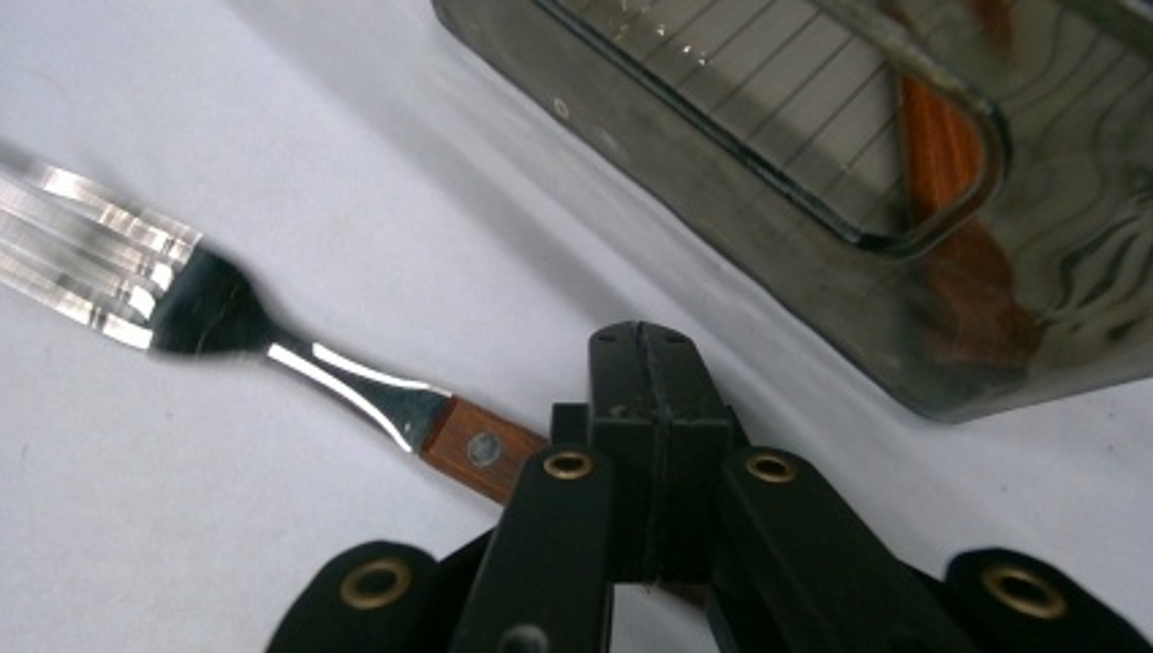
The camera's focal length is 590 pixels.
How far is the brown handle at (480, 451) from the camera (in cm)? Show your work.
True size ≈ 1.3 cm
Opposite edges: (463, 483), (500, 417)
Size in the image = sqrt((500 - 463)^2 + (483 - 417)^2) = 76 px
Distance from the camera = focal length * true size / size in the image = 590 * 1.3 / 76 = 10.1 cm
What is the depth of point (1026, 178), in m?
0.07
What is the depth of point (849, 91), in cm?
13.7
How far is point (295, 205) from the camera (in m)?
0.13
